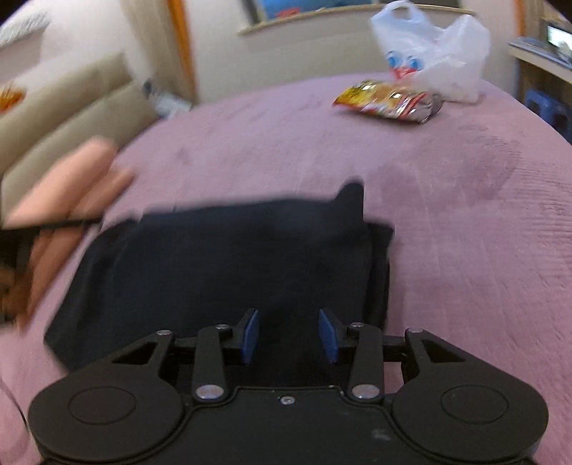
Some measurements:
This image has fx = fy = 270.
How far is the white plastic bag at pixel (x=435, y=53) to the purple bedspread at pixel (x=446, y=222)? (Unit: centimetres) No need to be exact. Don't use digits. Seventy-two centimetres.
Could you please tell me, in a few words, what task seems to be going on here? Folding a garment
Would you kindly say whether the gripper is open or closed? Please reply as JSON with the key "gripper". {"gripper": "open"}
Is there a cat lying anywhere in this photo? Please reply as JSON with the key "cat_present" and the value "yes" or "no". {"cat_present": "no"}
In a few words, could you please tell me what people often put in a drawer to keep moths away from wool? Cedar blocks or lavender
